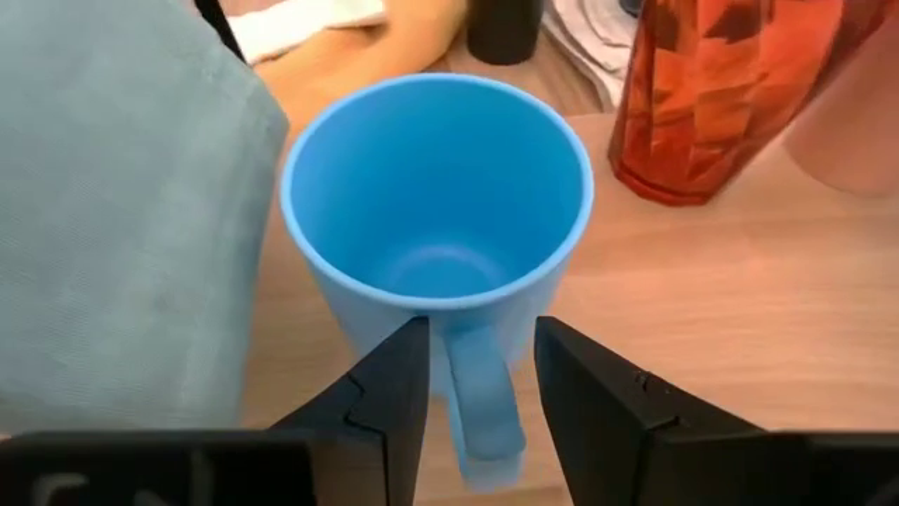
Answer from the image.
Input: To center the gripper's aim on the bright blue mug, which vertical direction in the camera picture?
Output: up
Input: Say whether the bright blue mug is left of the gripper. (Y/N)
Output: Y
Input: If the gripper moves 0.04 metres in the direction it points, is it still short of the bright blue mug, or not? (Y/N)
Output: Y
